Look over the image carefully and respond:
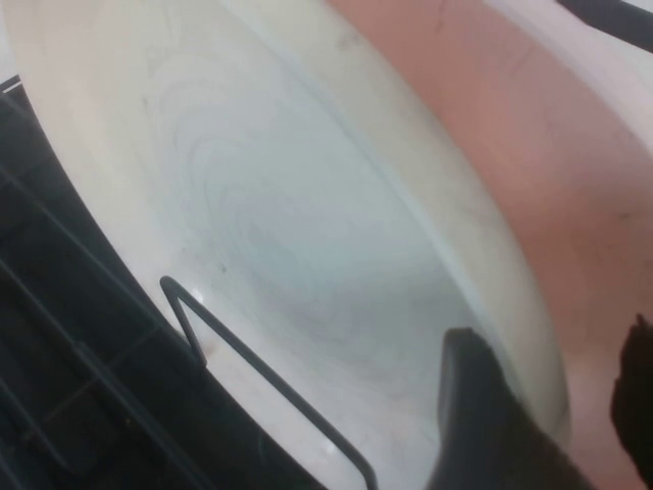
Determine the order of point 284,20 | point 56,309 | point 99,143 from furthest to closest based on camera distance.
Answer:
point 56,309
point 99,143
point 284,20

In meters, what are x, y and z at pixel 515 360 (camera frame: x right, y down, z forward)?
(0.030, 0.017, 0.094)

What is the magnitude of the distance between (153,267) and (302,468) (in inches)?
3.72

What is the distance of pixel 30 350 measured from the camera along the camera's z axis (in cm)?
26.9

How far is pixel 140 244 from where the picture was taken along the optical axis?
234mm

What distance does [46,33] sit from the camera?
0.571ft

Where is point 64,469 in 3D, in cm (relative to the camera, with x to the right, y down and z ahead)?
(-9.8, 8.4, 24.1)

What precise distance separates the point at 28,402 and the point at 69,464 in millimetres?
34

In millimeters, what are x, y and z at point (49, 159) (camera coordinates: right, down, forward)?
(-142, -49, 328)

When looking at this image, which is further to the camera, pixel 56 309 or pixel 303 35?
pixel 56 309

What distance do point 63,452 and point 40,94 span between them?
0.140 m

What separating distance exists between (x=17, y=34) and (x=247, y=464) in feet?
0.545

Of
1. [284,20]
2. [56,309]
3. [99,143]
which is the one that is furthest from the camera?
[56,309]

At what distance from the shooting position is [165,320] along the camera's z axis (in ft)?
0.865

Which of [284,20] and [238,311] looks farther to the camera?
[238,311]

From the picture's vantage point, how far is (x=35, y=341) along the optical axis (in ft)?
0.890

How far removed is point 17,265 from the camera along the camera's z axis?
293mm

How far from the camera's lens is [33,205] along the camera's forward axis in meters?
0.312

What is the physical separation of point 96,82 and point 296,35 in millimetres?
123

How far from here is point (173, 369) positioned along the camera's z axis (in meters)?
0.259

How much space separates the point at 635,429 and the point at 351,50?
84mm

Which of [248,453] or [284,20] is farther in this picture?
[248,453]

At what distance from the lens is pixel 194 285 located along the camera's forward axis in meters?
0.237
